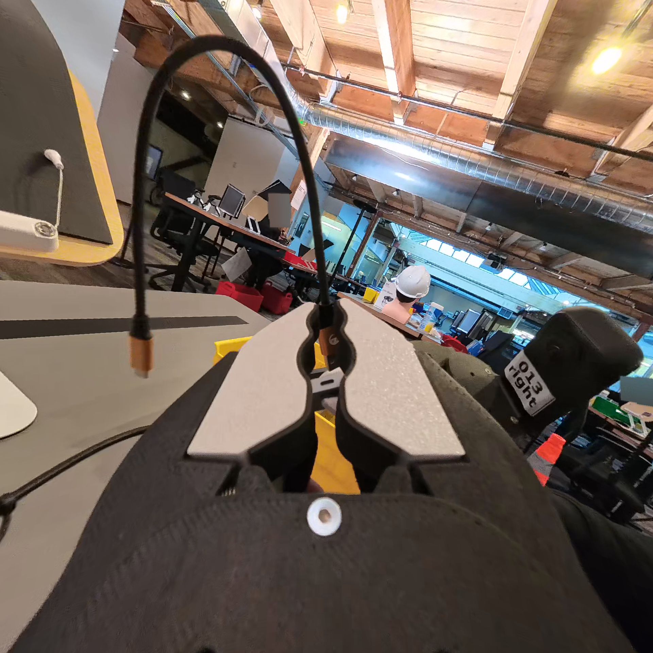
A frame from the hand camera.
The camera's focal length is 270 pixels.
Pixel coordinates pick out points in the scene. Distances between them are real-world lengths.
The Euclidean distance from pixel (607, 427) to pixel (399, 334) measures 361 centimeters.
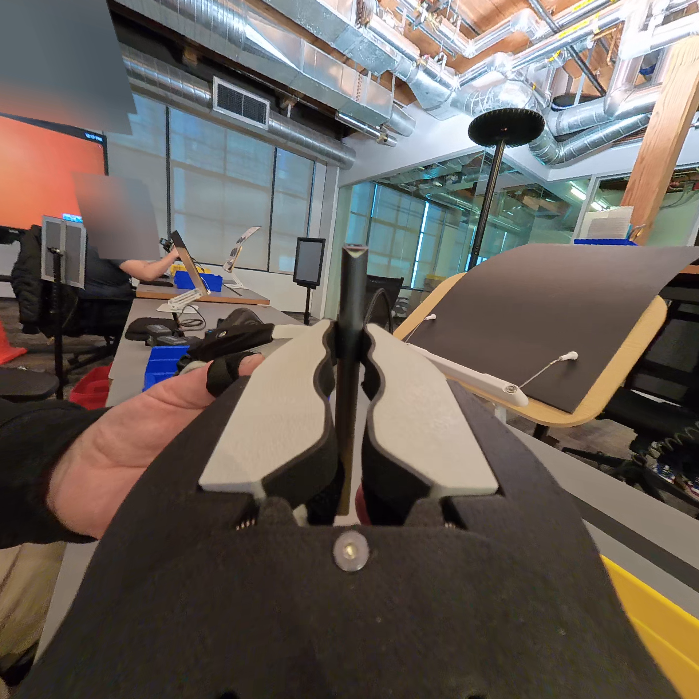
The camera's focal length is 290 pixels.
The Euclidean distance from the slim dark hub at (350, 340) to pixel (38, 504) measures 21 centimeters.
